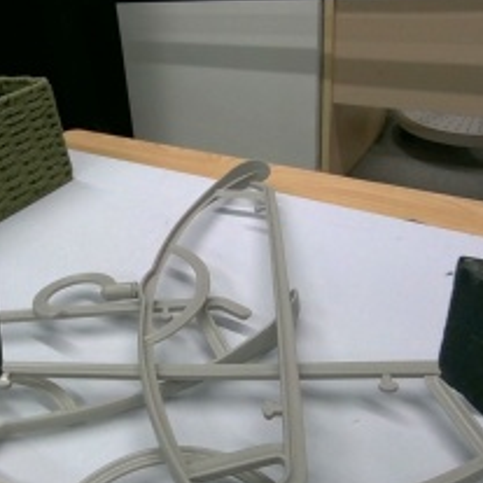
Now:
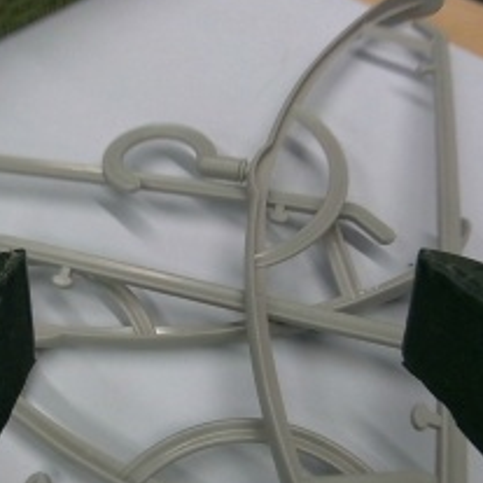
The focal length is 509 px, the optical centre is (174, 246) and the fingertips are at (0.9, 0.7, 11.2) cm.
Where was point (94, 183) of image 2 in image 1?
[27, 320]
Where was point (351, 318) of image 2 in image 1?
[219, 364]
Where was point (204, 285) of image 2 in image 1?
[110, 366]
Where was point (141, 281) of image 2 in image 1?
[62, 371]
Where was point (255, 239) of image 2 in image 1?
[144, 327]
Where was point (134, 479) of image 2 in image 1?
out of view
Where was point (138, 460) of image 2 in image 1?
out of view
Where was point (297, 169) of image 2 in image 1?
[179, 287]
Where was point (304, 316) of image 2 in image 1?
[186, 370]
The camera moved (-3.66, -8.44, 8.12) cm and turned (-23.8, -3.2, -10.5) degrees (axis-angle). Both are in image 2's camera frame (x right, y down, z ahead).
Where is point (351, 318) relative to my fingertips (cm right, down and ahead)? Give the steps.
Same point in image 1: (219, 364)
Lens distortion: small
Corrected for the turn = (219, 364) rotated by (23.8, 3.2, 10.5) degrees = (245, 159)
Parallax in y = 159 - 318 = -159 px
Pixels from centre = 159 - 246 = -87 px
Depth = (focal length × move down - pixels from centre × move ahead) / parallax = (509 × (-8.44) - (-87) × 8.12) / (-159) = (-4295.96 - (-706.44)) / (-159) = -3589.52 / (-159) = 22.6 cm
Right of the camera = (x - centre x) × depth / focal length = (351 - 174) × 22.6 / 509 = 7.9 cm
Down from the camera = (y - centre y) × depth / focal length = (318 - 246) × 22.6 / 509 = 3.2 cm
Offset = (right, down, depth) - fingertips = (7.9, 3.2, 22.6) - (0.9, 0.7, 11.2) = (7.0, 2.5, 11.4) cm
Would closing now pinch that exact spot? no
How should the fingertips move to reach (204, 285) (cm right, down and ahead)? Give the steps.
Same point in image 1: (110, 366)
Lens distortion: small
Corrected for the turn = (110, 366) rotated by (23.8, 3.2, 10.5) degrees = (138, 141)
Parallax in y = 141 - 285 = -144 px
Pixels from centre = 141 - 246 = -105 px
Depth = (focal length × move down - pixels from centre × move ahead) / parallax = (509 × (-8.44) - (-105) × 8.12) / (-144) = (-4295.96 - (-852.6)) / (-144) = -3443.36 / (-144) = 23.9 cm
Right of the camera = (x - centre x) × depth / focal length = (204 - 174) × 23.9 / 509 = 1.4 cm
Down from the camera = (y - centre y) × depth / focal length = (285 - 246) × 23.9 / 509 = 1.8 cm
Offset = (right, down, depth) - fingertips = (1.4, 1.8, 23.9) - (0.9, 0.7, 11.2) = (0.5, 1.1, 12.7) cm
Would closing now pinch that exact spot? no
